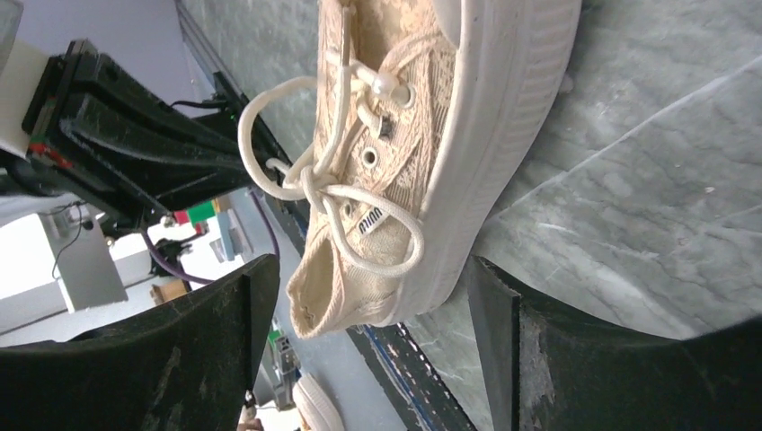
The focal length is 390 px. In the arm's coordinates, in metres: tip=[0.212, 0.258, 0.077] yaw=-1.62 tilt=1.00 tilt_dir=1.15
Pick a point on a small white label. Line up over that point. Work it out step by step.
Small white label: at (376, 215)
Spot straight below the gripper: (438, 235)
Gap right in the image ≈ -0.013 m
Gap up in the image ≈ 0.010 m
Image right, in the arm's axes = (cos(yaw), sin(yaw)) = (cos(-1.62), sin(-1.62)) = (-0.049, -0.999)
Image up, in the arm's axes = (-sin(yaw), cos(yaw)) = (0.999, -0.049)
Move = gap right × image right + gap up × image up = -0.013 × (-0.049, -0.999) + 0.010 × (0.999, -0.049) = (0.011, 0.012) m
New position = tip + move = (0.212, 0.258) + (0.011, 0.012) = (0.223, 0.270) m
Length of the move = √(0.011² + 0.012²) = 0.016 m
Lined up to begin with (within 0.02 m)? 0.016 < 0.02, so yes
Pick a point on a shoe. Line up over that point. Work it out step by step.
Shoe: at (435, 107)
Spot straight below the gripper: (438, 235)
Gap right in the image ≈ 0.006 m
Gap up in the image ≈ 0.057 m
Image right, in the arm's axes = (cos(yaw), sin(yaw)) = (cos(-1.62), sin(-1.62)) = (-0.049, -0.999)
Image up, in the arm's axes = (-sin(yaw), cos(yaw)) = (0.999, -0.049)
Move = gap right × image right + gap up × image up = 0.006 × (-0.049, -0.999) + 0.057 × (0.999, -0.049) = (0.057, -0.009) m
New position = tip + move = (0.212, 0.258) + (0.057, -0.009) = (0.269, 0.249) m
Length of the move = √(0.057² + (-0.009)²) = 0.058 m
Lined up to begin with (within 0.02 m)? 0.058 ≥ 0.02, so no
